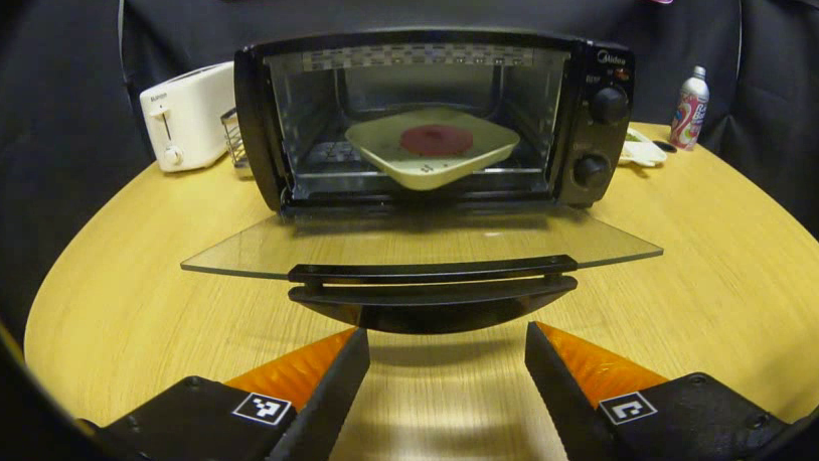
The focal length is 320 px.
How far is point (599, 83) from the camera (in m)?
0.222
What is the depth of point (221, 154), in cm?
39.6
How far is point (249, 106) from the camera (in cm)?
20.8
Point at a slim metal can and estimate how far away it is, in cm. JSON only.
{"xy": [691, 109], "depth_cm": 43.2}
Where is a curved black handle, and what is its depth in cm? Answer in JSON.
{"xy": [463, 305], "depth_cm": 13.4}
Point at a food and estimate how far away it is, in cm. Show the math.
Pixel: (437, 139)
Opposite edges: (399, 140), (473, 140)
Span in the image = 473 − 399 = 74 px
Actual span ≈ 6.9 cm
Depth = focal length × actual span ÷ span in the image = 320 × 6.9 ÷ 74 = 29.8 cm
